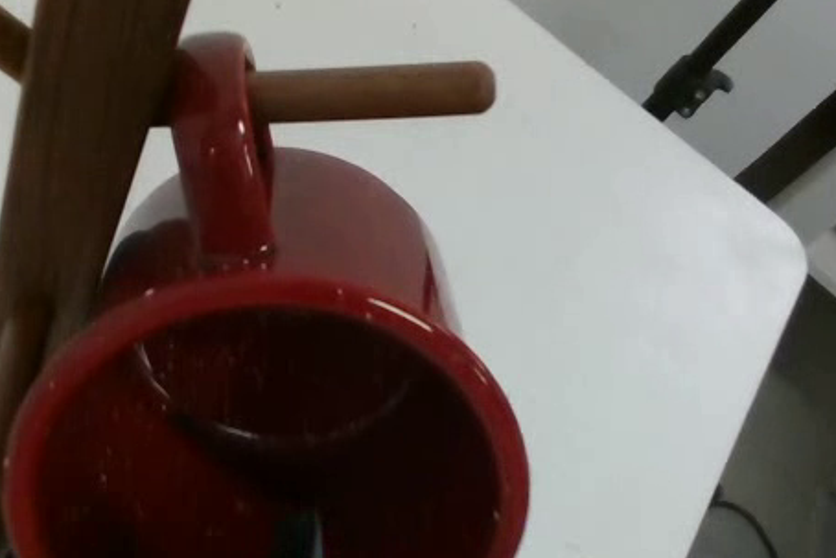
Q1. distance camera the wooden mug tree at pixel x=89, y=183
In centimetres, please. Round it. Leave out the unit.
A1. 22

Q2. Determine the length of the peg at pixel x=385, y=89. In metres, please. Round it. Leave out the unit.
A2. 0.04

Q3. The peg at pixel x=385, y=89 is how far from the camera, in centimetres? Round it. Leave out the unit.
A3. 20

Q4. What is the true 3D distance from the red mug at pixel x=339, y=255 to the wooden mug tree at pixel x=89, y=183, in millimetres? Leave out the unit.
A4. 52

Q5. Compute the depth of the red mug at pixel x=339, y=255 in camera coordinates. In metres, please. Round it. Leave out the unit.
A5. 0.21

